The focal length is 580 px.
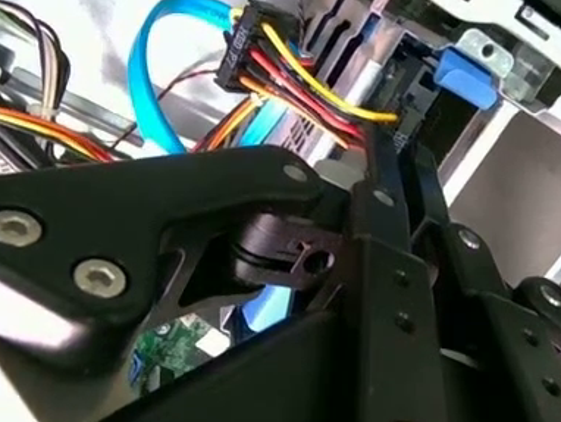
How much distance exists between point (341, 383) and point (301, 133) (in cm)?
12.7

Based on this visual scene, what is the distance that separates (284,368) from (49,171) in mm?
43

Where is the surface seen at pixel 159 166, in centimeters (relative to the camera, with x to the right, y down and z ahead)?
(-1.9, -0.7, 9.6)

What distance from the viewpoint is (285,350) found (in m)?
0.081

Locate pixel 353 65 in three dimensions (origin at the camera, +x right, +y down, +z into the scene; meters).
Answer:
(0.022, -0.044, 0.174)

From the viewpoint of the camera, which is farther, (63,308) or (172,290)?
(172,290)

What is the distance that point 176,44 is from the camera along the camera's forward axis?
291mm

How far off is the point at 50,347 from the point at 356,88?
0.373 ft

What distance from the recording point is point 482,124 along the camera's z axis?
16.1 cm

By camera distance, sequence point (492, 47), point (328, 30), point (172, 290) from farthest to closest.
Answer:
point (328, 30) > point (492, 47) > point (172, 290)

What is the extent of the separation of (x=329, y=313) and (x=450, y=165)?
90 millimetres

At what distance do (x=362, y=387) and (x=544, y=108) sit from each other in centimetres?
11.8

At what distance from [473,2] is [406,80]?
0.100 feet

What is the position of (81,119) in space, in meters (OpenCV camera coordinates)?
(-0.099, -0.046, 0.303)

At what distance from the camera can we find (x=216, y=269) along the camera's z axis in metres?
0.114

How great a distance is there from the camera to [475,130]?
161 mm

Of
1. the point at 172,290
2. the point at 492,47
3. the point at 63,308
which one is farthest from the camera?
the point at 492,47

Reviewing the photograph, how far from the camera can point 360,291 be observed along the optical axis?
8.6cm

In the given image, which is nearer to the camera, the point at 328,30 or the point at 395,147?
the point at 395,147

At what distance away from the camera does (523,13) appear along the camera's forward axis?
13.2cm

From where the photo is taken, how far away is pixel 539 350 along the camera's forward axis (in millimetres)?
87

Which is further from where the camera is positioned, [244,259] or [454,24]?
[454,24]

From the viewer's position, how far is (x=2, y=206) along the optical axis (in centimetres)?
7.7
